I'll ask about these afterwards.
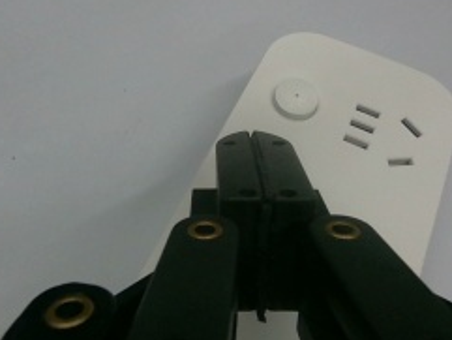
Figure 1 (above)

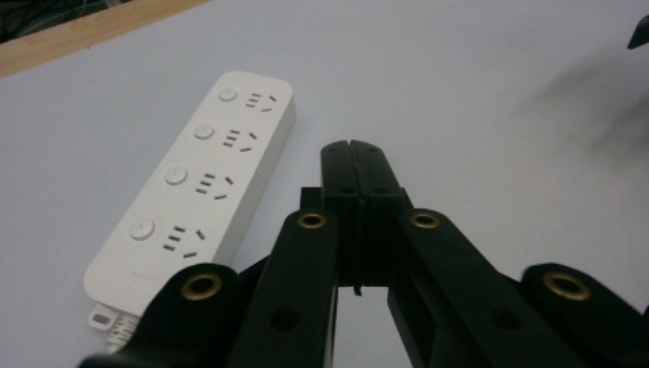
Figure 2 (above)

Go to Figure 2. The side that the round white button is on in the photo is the left.
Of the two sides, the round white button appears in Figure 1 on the right.
